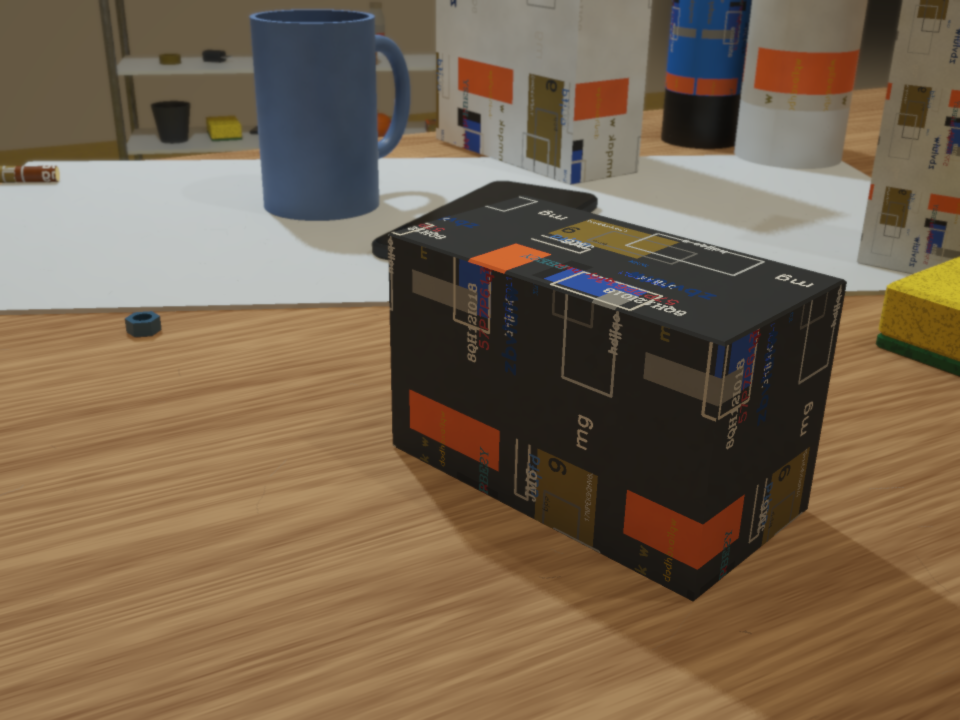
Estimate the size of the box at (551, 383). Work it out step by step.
True span ≈ 13.9 cm
Edge pixels: (390, 341), (816, 452)
Apparent span = √((816 - 390)² + (452 - 341)²) = 440 px
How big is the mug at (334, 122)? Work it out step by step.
True span ≈ 12.6 cm
Edge pixels: (326, 9), (342, 218)
Apparent span = √((342 - 326)² + (218 - 9)²) = 210 px
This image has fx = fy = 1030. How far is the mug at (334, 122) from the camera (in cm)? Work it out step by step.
Depth = focal length × true span / apparent span = 1030 × 12.6 / 210 = 61.8 cm
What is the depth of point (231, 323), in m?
0.460
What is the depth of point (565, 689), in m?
0.253
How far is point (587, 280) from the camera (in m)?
0.290
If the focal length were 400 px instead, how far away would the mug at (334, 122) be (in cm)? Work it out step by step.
Depth = focal length × true span / apparent span = 400 × 12.6 / 210 = 24.0 cm
